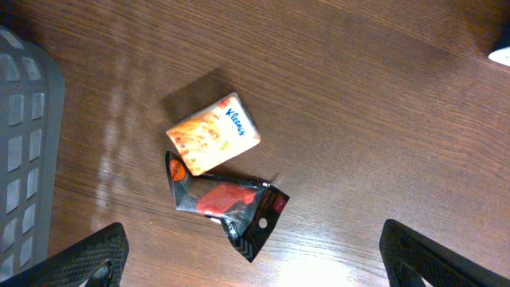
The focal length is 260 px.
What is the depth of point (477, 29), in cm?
25.4
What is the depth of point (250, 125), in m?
0.242
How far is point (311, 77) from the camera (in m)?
0.261
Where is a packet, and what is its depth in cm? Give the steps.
Position in the image: (245, 202)
Edge pixels: (165, 159), (272, 231)
Size in pixels = √((272 − 165)² + (231 − 159)²) = 129 px
Real size ≈ 13.1 cm
Depth = focal length × real size / size in pixels = 260 × 13.1 / 129 = 26.4 cm
